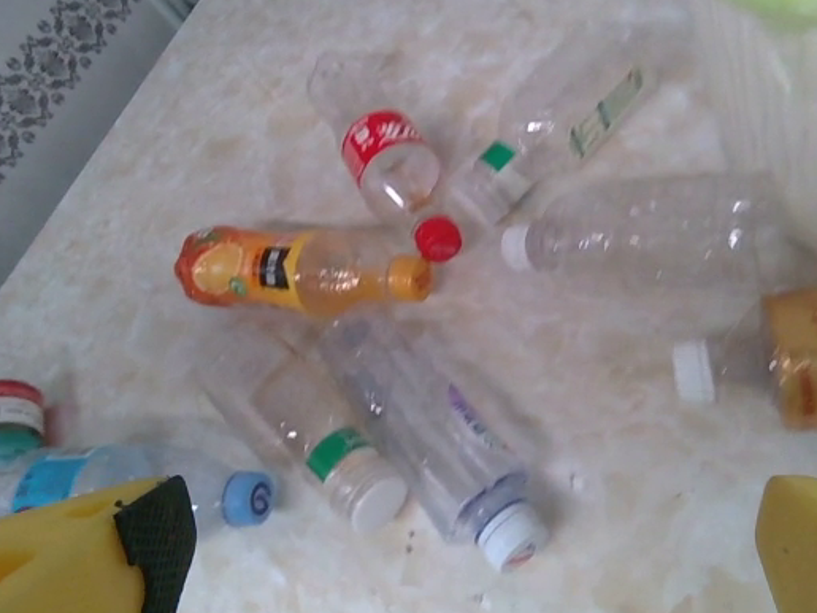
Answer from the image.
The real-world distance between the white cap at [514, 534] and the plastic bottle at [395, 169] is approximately 26.0 cm.
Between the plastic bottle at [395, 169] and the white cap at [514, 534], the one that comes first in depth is the white cap.
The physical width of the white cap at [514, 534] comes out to 3.1 cm.
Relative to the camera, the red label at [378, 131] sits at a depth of 45.0 cm.
